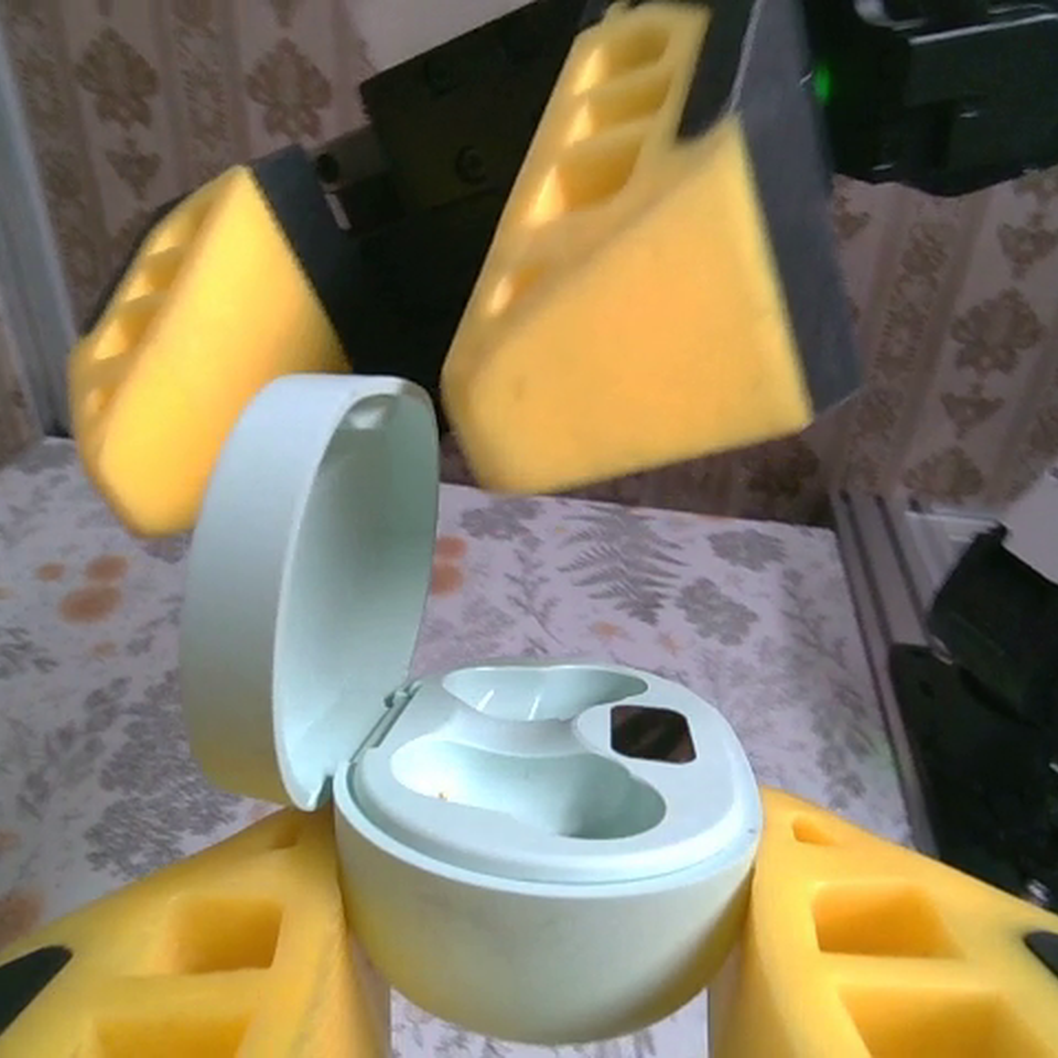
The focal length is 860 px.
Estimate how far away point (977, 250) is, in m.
0.635
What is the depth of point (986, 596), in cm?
42.3
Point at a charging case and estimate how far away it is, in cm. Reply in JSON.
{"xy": [560, 847], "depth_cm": 6.7}
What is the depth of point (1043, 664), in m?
0.398
